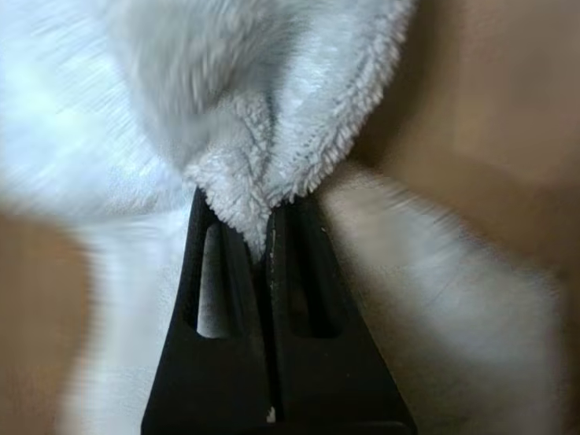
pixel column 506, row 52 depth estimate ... 0.101 meters
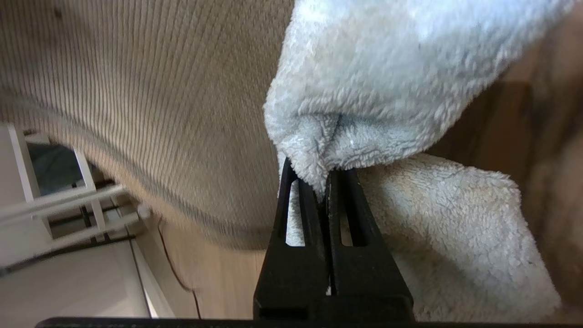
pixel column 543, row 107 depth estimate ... 0.144 meters
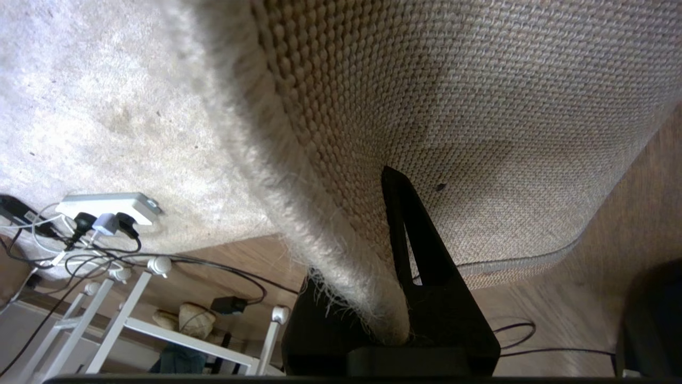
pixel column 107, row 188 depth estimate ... 0.583 meters
